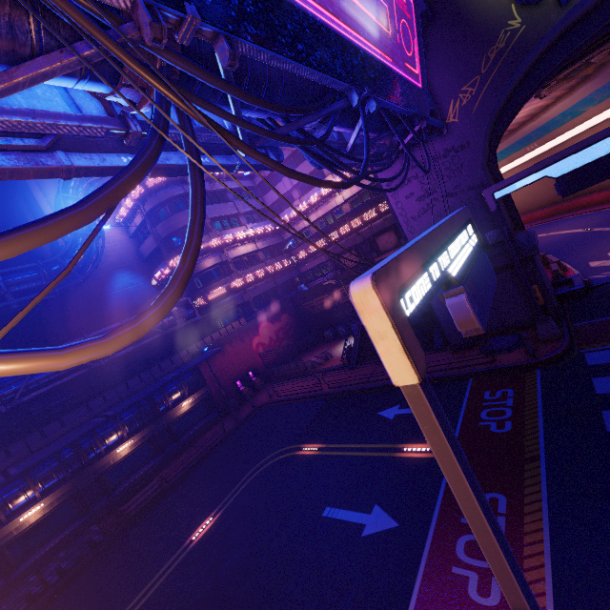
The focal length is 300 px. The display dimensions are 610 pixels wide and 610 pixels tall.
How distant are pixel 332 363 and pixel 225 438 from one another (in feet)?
32.4

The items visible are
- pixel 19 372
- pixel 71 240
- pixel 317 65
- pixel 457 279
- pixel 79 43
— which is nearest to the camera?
pixel 19 372

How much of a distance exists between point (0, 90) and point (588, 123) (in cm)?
4435

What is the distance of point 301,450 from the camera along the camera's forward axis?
15.4 m

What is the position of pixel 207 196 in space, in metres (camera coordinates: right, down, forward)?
(-10.60, -11.74, 33.09)

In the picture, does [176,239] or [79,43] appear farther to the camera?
[176,239]

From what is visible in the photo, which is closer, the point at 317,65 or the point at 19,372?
the point at 19,372

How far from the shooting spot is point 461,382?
14141 millimetres

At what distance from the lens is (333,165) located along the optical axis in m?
8.59

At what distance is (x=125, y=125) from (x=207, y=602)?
13.1 metres

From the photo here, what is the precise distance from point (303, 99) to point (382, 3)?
430 cm

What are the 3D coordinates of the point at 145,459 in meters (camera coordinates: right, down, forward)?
(-11.48, 11.14, 21.94)

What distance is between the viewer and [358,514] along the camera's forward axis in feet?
32.7

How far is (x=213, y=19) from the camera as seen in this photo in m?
3.71

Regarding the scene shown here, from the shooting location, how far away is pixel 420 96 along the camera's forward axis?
10.9m

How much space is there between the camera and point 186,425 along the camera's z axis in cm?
2462

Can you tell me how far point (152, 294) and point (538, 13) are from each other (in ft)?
118

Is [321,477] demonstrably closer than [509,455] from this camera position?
No

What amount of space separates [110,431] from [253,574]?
1570cm

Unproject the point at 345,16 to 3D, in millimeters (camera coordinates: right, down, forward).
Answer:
(855, -6085, 6438)

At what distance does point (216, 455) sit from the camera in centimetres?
1986

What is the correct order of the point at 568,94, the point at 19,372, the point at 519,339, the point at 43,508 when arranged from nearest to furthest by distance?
the point at 19,372 < the point at 519,339 < the point at 43,508 < the point at 568,94

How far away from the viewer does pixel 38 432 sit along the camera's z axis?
707 inches
